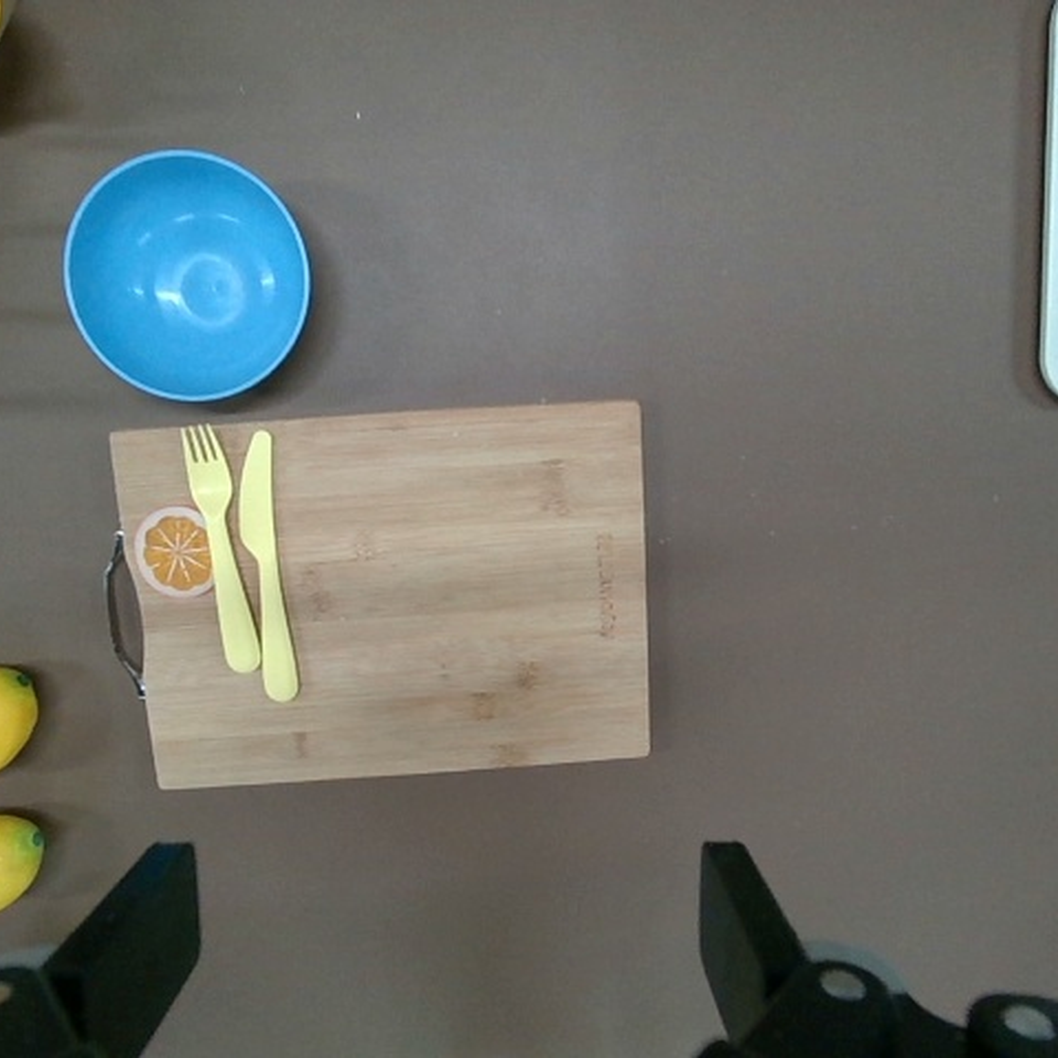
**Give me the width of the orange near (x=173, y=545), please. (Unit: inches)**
1.8 in

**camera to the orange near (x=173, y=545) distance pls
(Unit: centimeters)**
53.2 cm

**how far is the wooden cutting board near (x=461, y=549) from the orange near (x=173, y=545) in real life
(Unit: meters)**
0.180 m

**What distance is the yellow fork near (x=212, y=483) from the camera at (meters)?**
0.525 m

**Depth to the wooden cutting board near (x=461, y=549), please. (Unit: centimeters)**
54.1 cm

